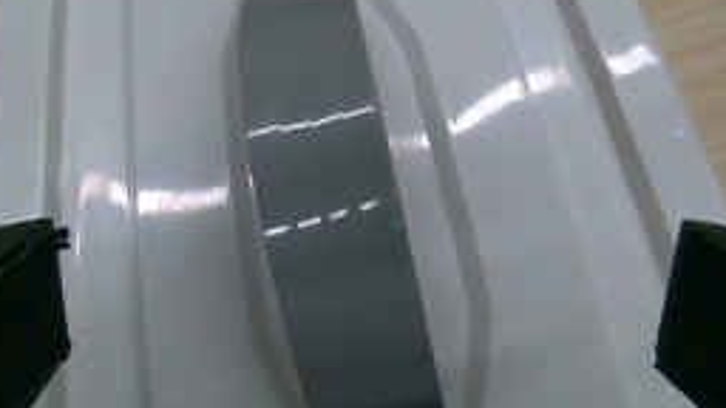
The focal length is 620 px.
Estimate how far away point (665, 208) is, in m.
0.150
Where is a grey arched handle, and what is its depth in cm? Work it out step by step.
Position in the image: (324, 182)
Endpoints: (265, 232), (398, 204)
Span in pixels = sqrt((398 - 265)^2 + (232 - 204)^2) = 136 px
True span ≈ 2.4 cm
Depth = focal length * true span / span in pixels = 620 * 2.4 / 136 = 10.9 cm
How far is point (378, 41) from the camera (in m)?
0.167
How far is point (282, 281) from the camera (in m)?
0.108
